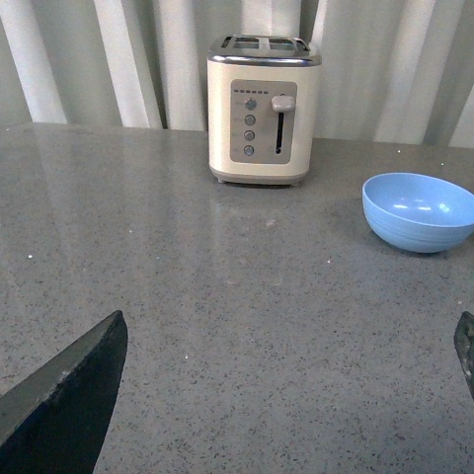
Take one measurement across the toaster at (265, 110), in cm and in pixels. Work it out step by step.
Physical span ≈ 14.2 cm
Edges: (208, 108), (315, 112)
Apparent span = √((315 - 208)² + (112 - 108)²) = 107 px
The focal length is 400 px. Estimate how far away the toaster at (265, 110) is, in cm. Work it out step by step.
Depth = focal length · physical span / apparent span = 400 · 14.2 / 107 = 53.1 cm
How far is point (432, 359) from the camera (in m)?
0.321
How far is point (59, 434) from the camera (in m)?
0.070
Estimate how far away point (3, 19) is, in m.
0.704
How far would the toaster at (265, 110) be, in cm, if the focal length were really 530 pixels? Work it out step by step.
Depth = focal length · physical span / apparent span = 530 · 14.2 / 107 = 70.3 cm
